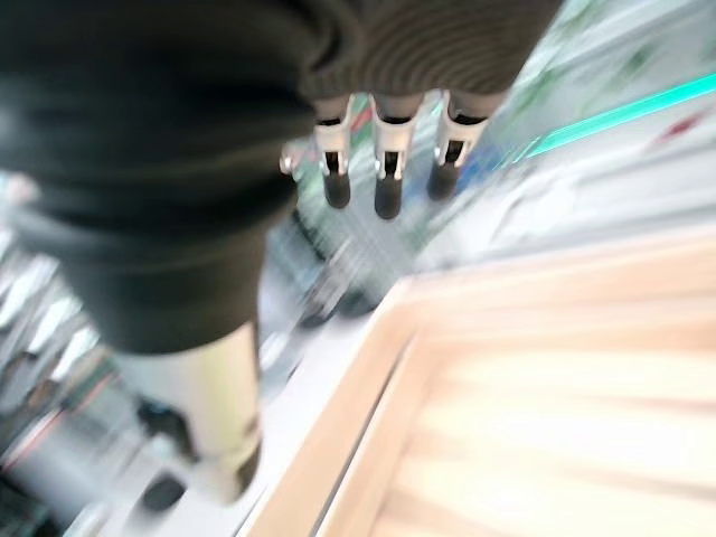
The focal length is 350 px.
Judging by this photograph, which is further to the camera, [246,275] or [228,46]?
[246,275]

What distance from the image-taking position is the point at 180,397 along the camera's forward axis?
75 mm

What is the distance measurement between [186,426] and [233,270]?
41mm

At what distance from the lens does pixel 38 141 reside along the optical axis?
0.147ft

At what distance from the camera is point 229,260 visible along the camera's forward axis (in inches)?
2.44

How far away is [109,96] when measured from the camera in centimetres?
4.3

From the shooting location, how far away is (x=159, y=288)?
6.0 cm

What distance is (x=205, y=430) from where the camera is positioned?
0.082 metres

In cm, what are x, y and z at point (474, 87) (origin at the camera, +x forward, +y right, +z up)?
(8.0, 3.0, 4.4)

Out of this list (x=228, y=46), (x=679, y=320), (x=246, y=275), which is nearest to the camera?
(x=228, y=46)

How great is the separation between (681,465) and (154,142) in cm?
36.6

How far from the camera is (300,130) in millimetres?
57

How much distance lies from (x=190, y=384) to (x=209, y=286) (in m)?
0.024

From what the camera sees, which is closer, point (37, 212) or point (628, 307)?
point (37, 212)

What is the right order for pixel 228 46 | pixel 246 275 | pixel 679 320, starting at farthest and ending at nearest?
pixel 679 320
pixel 246 275
pixel 228 46

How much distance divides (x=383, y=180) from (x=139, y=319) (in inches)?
5.24

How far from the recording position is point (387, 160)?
0.158 meters

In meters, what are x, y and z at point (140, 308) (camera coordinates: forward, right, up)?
(0.062, -0.035, -0.004)

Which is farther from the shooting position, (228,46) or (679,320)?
(679,320)

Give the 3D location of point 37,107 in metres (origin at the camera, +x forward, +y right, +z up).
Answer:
(0.043, -0.037, 0.022)

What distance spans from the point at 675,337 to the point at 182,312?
0.419 m

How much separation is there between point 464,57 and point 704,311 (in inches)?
14.99

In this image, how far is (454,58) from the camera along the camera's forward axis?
0.225 feet
